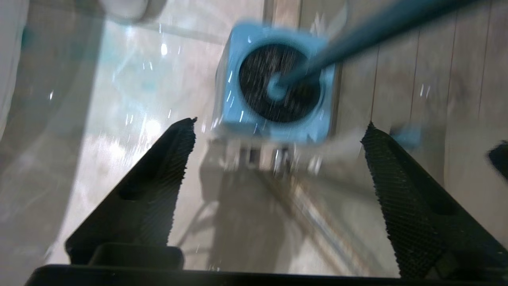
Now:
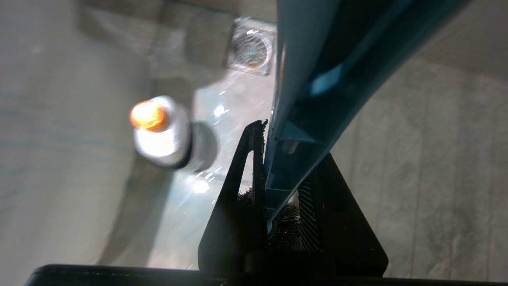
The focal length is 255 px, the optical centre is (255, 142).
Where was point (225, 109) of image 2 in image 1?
out of view
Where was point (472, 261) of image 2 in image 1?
[464, 126]
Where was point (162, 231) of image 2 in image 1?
[97, 106]
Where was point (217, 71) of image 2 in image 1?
out of view
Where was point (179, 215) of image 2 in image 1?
[120, 83]
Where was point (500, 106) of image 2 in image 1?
out of view
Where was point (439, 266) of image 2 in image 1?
[434, 133]
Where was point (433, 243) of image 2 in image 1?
[430, 110]
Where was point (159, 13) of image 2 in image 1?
out of view
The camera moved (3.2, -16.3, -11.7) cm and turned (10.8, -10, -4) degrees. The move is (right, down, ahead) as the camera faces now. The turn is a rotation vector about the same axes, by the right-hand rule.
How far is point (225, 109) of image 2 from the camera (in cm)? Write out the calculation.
Match in image 1: out of view, so can't triangulate
Estimated depth: about 54.2 cm
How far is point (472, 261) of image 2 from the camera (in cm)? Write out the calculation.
Match in image 1: (464, 126)
Lens distortion: small
Corrected for the turn = (464, 126) rotated by (-10.8, 10, 4) degrees = (554, 195)
Disparity in x = 554 - 472 = 82 px
Pixels from centre = 554 - 255 = 299 px
Depth = (focal length * move right - pixels from centre * move ahead) / disparity = (255 * 3.2 - 299 * (-11.7)) / 82 = (816 - (-3498.3)) / 82 = 4314.3 / 82 = 52.6 cm
